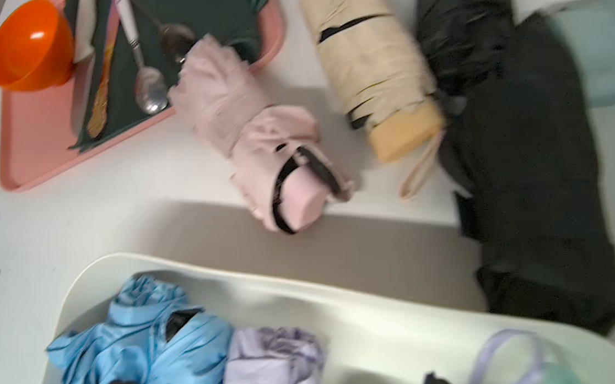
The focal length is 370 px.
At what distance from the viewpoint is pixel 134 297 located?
0.277 m

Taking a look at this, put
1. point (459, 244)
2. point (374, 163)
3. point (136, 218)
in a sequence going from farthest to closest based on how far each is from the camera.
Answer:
point (136, 218), point (374, 163), point (459, 244)

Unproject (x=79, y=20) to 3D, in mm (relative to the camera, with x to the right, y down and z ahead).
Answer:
(-291, -204, 441)

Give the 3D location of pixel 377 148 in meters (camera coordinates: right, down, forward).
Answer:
(0.053, -0.032, 0.295)

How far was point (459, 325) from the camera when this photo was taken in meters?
0.262

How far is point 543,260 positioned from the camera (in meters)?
0.221

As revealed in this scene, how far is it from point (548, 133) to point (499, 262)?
0.251 ft

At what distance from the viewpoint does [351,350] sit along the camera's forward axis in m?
0.276

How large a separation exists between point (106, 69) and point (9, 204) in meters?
0.192

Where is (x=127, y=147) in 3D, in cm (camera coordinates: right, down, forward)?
(-19.8, -4.5, 38.8)

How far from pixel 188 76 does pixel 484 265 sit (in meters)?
0.259

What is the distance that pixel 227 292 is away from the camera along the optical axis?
0.310m

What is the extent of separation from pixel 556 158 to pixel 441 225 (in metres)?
0.084

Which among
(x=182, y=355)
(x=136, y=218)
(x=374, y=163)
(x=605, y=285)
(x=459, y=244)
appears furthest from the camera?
(x=136, y=218)

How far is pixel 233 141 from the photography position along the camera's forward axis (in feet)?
0.951

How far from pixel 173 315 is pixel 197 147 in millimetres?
162

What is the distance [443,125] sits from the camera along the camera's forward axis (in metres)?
0.279

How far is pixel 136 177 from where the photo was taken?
0.373 metres

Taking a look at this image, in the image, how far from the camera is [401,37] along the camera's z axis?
0.950 ft

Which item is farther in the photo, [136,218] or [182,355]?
[136,218]

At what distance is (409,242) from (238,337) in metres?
0.140

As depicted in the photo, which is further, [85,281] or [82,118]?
[82,118]

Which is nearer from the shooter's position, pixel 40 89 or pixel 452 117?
pixel 452 117
